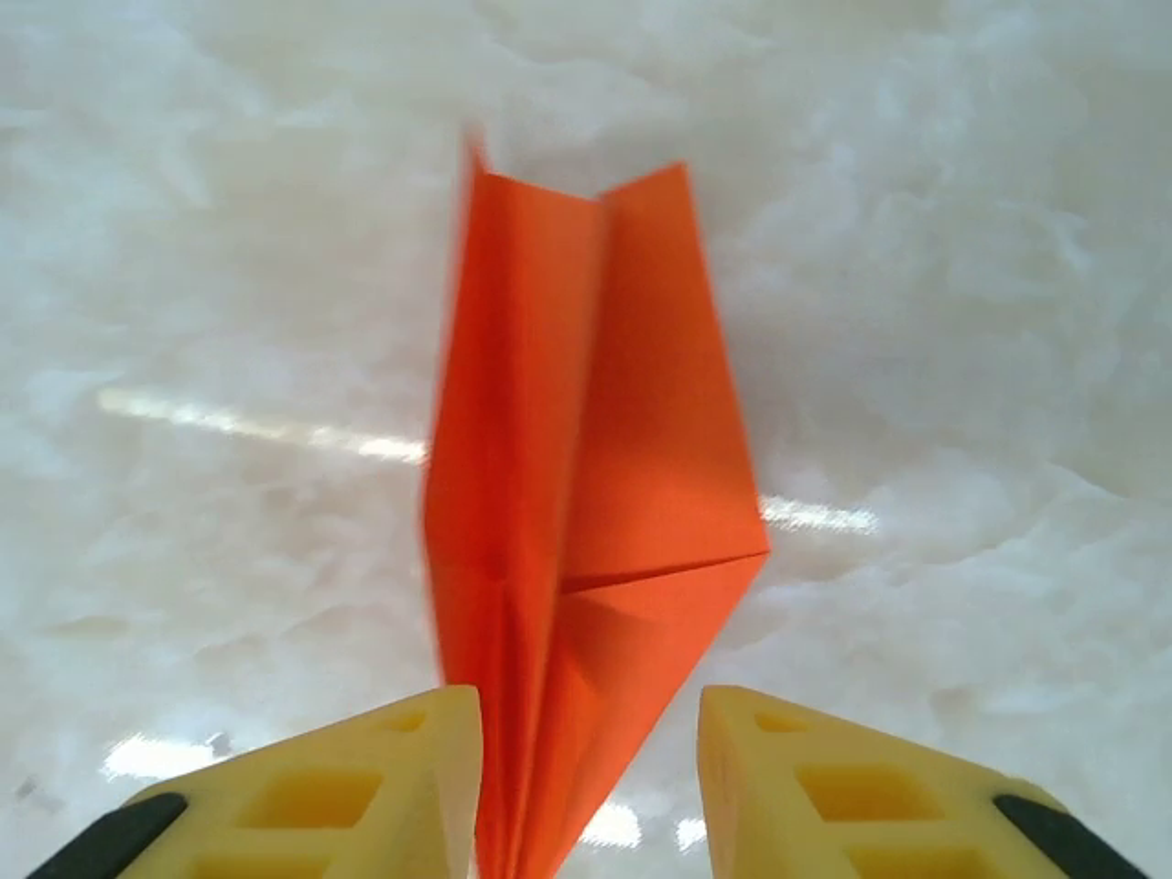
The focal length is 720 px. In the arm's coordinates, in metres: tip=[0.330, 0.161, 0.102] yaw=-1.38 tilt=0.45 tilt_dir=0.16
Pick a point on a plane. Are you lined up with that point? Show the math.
Plane: at (586, 475)
Going straight down, the gripper lands at: (582, 584)
Error right in the picture ≈ 0.001 m
Error up in the picture ≈ 0.028 m
Picture right, in the arm's axes = (cos(yaw), sin(yaw)) = (cos(-1.38), sin(-1.38)) = (0.190, -0.982)
Picture up, in the arm's axes = (-sin(yaw), cos(yaw)) = (0.982, 0.190)
Move = error right * picture right + error up * picture up = 0.001 * (0.190, -0.982) + 0.028 * (0.982, 0.190) = (0.028, 0.004) m
Goal = tip + move = (0.330, 0.161) + (0.028, 0.004) = (0.358, 0.165) m
Length of the move = sqrt(0.028^2 + 0.004^2) = 0.028 m
Lined up (within 0.02 m)? 0.028 >= 0.02, so no
